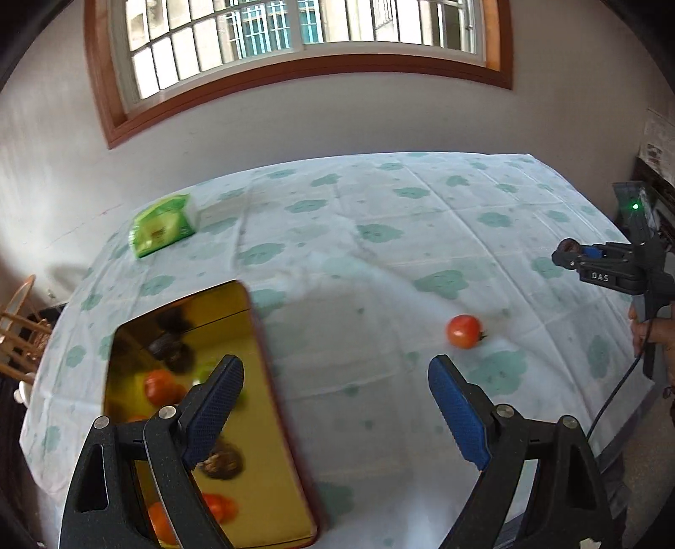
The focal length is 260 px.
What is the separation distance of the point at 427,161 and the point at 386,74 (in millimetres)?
377

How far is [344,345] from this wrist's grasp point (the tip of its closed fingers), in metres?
0.11

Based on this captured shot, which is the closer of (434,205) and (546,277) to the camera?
(546,277)

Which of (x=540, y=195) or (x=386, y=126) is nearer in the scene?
(x=540, y=195)

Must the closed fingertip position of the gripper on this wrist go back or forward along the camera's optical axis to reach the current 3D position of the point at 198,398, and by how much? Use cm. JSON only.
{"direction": "back", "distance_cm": 5.5}

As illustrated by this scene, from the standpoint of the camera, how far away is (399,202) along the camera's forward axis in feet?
1.35

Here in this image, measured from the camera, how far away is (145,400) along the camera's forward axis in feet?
0.67

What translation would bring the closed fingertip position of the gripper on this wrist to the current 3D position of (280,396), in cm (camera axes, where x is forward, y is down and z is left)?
(7.9, 6.1, 4.8)

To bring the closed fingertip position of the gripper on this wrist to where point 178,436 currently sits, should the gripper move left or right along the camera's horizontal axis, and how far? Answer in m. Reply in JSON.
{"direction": "left", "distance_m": 0.048}

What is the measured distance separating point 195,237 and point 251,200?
134 mm

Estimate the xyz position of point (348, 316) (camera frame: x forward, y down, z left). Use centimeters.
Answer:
(26.3, 2.9, -1.3)

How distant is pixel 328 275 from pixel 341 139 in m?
0.66

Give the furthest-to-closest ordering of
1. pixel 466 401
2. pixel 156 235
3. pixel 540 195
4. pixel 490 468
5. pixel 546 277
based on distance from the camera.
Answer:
1. pixel 540 195
2. pixel 156 235
3. pixel 546 277
4. pixel 466 401
5. pixel 490 468

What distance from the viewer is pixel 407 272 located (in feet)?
0.98

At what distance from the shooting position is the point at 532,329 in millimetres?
222

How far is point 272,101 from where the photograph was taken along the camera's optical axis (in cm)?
64.4

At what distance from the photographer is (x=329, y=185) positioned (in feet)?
1.56

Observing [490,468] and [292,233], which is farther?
[292,233]

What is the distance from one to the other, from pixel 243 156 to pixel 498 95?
3.207ft

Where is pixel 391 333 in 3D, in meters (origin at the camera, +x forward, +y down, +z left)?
(0.244, 0.045, -0.054)

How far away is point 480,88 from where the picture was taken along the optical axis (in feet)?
2.02

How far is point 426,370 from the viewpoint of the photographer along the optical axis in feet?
0.70

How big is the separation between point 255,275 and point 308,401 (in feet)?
0.58

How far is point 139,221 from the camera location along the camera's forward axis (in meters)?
0.37

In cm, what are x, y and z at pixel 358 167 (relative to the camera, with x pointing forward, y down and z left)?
(53.0, -26.3, -5.0)

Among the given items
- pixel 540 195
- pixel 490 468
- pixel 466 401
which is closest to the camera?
pixel 490 468

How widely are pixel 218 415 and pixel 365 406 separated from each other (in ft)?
0.47
